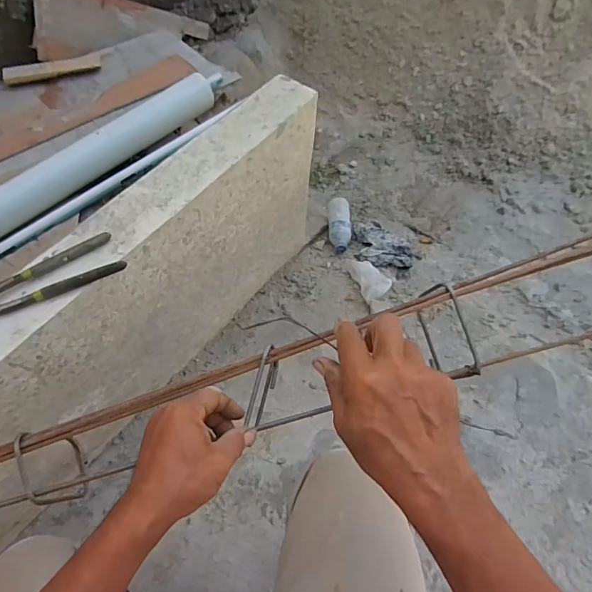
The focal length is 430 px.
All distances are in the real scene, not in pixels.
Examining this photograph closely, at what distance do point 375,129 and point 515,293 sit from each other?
66.8 centimetres

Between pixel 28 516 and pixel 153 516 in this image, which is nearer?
pixel 153 516

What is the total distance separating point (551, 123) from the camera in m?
1.472

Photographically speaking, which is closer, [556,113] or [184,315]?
[184,315]

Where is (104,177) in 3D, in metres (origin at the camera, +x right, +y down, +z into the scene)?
(-0.435, -0.265, 0.938)

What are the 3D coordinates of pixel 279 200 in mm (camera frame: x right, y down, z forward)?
(-41, -194, 898)

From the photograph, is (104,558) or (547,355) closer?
(104,558)

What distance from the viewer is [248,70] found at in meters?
1.471

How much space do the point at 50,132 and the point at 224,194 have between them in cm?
60.4

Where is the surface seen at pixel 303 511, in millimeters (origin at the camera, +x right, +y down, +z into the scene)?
(6, 305, 600)

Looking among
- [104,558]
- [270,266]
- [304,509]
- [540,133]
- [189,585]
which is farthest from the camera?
[540,133]

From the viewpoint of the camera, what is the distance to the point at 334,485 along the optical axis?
0.593 m

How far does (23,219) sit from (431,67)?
127.6 centimetres

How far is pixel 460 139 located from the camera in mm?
1466

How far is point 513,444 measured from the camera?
0.935m

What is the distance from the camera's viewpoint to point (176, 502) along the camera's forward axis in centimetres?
32.8

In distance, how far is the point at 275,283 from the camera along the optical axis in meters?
1.067

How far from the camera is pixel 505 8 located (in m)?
1.462

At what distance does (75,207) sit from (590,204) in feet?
4.681

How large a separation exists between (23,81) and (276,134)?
80.7 cm

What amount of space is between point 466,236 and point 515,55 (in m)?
0.631

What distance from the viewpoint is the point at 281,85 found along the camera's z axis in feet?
2.666

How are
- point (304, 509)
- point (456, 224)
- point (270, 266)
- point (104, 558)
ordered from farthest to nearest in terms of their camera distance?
point (456, 224) > point (270, 266) > point (304, 509) > point (104, 558)
